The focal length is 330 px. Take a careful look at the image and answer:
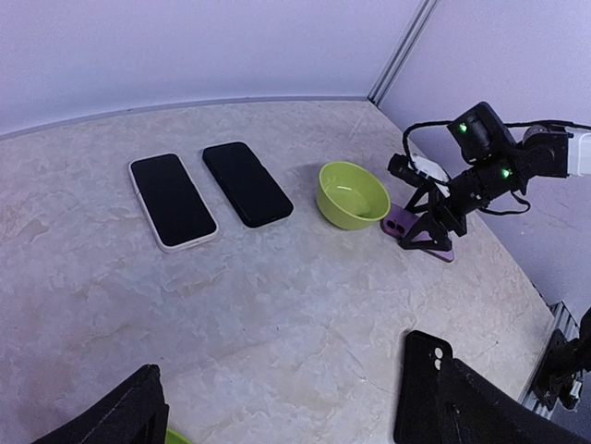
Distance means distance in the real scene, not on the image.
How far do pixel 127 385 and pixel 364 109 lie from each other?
78.9 cm

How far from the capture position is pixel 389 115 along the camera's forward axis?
2.862 ft

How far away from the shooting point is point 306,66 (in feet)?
2.162

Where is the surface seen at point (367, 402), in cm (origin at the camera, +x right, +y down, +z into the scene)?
(7.8, 19.6, 31.3)

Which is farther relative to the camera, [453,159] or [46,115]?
[453,159]

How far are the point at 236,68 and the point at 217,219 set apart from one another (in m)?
0.336

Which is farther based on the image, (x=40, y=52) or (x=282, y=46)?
(x=282, y=46)

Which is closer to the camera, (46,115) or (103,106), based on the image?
(46,115)

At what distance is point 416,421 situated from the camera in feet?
1.012

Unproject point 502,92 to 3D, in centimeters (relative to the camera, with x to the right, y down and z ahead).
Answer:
(46.7, -29.3, 59.7)

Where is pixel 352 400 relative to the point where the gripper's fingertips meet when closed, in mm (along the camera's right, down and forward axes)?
(58, 139, 216)

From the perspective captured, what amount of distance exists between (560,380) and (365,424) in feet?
1.352

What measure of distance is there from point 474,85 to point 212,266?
69.8 centimetres

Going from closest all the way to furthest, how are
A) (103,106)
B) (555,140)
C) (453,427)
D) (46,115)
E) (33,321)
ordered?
(453,427) → (33,321) → (555,140) → (46,115) → (103,106)

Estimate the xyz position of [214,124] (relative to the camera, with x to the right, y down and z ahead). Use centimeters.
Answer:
(-13.8, -16.5, 52.2)

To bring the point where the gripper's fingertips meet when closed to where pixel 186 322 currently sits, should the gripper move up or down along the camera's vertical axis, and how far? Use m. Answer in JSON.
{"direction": "down", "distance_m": 0.050}

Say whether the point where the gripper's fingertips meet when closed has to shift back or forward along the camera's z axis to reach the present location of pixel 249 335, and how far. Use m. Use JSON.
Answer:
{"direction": "forward", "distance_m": 0.229}

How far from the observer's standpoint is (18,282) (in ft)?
0.831

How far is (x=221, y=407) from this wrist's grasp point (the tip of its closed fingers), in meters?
0.221

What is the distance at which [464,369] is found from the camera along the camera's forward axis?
0.262ft

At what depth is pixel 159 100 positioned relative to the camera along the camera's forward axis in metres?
0.528

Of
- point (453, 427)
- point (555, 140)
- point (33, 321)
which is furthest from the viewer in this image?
point (555, 140)

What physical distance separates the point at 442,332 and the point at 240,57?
1.887 feet

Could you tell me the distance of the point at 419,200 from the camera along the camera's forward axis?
53.3cm

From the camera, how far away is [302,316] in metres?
0.358

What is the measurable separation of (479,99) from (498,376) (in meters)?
0.595

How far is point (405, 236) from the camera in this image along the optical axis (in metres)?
0.478
